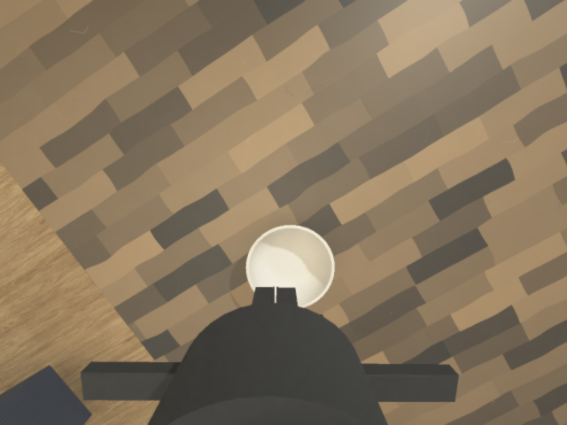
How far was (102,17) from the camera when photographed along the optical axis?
0.807ft

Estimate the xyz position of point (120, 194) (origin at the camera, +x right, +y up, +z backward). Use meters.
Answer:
(-0.187, 0.021, -0.273)

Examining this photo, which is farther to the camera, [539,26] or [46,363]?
[46,363]

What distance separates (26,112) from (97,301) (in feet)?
4.045

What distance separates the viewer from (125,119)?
26.1 cm

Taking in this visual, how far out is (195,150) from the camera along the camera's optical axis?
26.6 cm

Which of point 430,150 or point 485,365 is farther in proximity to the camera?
point 485,365

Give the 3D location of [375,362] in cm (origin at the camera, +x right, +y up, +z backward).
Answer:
(11.8, -19.4, -30.6)

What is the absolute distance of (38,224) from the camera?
1107 millimetres

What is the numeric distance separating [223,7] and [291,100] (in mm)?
115

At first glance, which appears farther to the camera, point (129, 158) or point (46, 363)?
point (46, 363)

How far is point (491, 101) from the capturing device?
0.259m

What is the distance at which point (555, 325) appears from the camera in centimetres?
29.9

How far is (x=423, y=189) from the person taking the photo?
27.3cm

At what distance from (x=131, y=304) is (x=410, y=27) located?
1.462ft

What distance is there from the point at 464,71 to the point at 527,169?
133mm

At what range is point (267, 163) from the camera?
268 millimetres

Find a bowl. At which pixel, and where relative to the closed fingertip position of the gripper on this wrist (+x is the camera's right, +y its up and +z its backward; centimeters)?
(291,263), offset (1.5, -0.7, -13.5)
